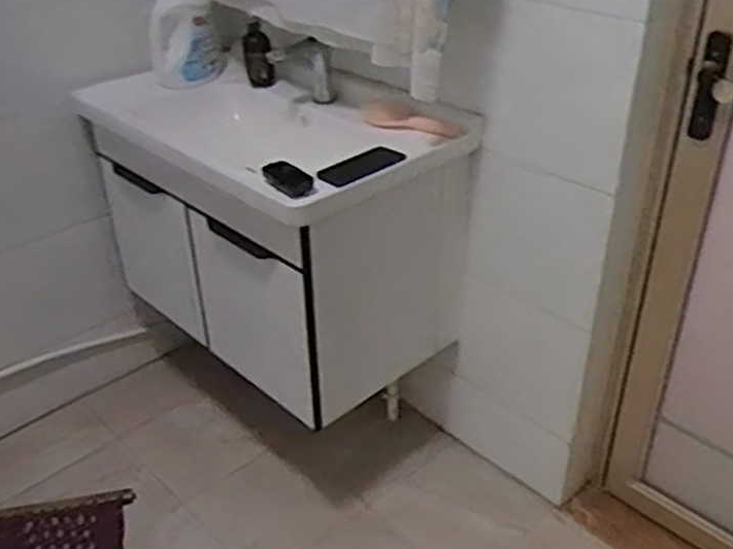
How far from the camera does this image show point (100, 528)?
1.29 meters

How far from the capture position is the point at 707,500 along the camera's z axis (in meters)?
1.51

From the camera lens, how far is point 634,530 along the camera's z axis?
1545 millimetres

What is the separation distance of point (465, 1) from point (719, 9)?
36.4 cm

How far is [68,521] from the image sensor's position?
127.5 centimetres

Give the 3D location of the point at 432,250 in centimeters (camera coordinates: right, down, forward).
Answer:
(12.2, -4.4, 142.5)

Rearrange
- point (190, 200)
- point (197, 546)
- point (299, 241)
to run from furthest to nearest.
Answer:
1. point (197, 546)
2. point (190, 200)
3. point (299, 241)

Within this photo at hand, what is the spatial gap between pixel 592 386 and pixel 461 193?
18.17 inches

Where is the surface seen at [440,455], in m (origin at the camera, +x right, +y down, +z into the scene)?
(0.161, 0.394, 1.677)

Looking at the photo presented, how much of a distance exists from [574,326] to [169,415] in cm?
93.0

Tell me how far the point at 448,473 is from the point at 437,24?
36.97 inches

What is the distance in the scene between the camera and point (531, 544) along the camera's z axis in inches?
60.45

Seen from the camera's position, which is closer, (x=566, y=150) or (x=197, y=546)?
(x=566, y=150)

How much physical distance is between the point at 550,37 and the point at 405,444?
90.8cm

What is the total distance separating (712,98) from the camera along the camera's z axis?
3.789ft

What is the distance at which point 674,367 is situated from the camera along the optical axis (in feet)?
4.77

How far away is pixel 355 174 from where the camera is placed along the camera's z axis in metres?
1.23

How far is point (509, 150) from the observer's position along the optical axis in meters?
1.37

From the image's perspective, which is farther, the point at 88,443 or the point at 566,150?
the point at 88,443

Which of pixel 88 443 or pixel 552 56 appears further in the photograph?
pixel 88 443

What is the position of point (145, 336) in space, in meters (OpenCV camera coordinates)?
(-0.512, 0.144, 1.803)

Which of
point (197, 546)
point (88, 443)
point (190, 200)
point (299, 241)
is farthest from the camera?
point (88, 443)

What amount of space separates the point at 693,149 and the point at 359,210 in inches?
21.22
